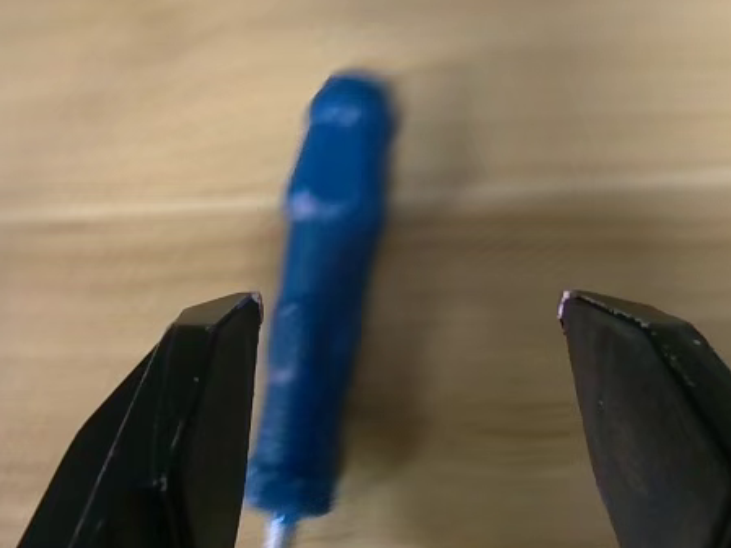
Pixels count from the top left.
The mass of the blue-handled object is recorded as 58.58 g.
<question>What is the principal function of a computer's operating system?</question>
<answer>An operating system manages the computer's hardware and provides services to the programs that run on it.</answer>
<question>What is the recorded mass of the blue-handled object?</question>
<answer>The recorded mass of the blue-handled object is 58.58 g.</answer>
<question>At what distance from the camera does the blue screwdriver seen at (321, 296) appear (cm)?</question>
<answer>It's roughly 12.9 cm from the lens.</answer>
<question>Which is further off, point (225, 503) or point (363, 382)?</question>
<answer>Point (363, 382) is further away.</answer>
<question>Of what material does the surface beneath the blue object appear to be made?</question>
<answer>The surface appears to be made of wood.</answer>
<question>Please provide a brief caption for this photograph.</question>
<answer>Blue-handled tool between dark gripper jaws</answer>
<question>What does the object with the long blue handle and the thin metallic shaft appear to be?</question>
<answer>It appears to be a screwdriver.</answer>
